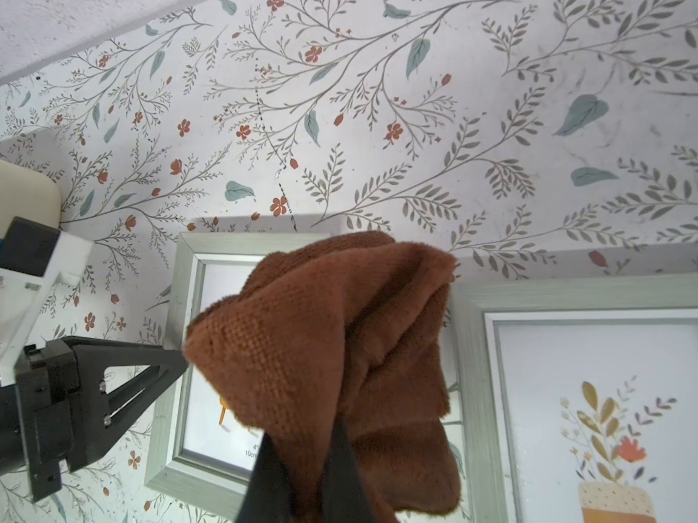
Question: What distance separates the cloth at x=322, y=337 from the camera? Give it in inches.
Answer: ~3.3 in

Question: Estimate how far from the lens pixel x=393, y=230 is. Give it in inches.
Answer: ~9.6 in

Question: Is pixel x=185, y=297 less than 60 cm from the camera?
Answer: yes

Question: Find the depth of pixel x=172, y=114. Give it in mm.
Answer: ~313 mm

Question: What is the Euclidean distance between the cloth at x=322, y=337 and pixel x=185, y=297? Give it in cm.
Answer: ~24.4 cm

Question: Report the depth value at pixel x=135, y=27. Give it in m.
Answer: ~0.345 m

